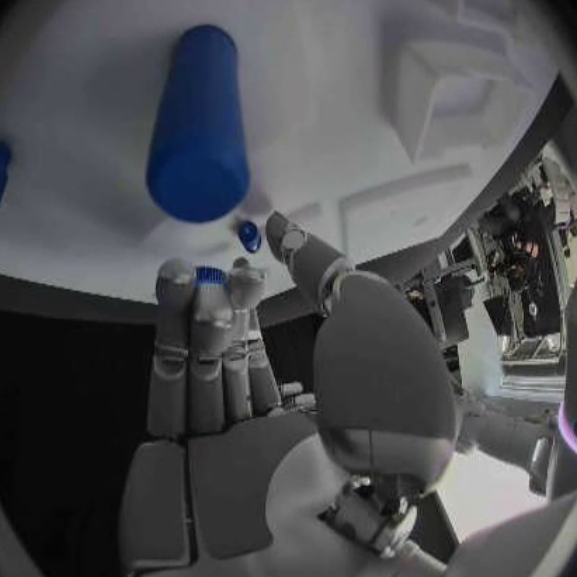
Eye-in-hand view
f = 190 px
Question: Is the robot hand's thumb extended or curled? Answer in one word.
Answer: Extended

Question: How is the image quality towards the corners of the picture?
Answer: The corners are dark and the view is curved, as if taken through a wide-angle lens.

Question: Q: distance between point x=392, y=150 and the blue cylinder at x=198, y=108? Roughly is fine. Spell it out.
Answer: Eleven centimetres.

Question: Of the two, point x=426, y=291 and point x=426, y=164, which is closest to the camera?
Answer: Point x=426, y=164.

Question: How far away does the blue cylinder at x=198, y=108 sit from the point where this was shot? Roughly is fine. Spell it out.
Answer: Two centimetres.

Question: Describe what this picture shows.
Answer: A grey robotic hand reaches toward a white surface holding a blue cylinder and other small blue parts, with cluttered equipment in the background on the right.

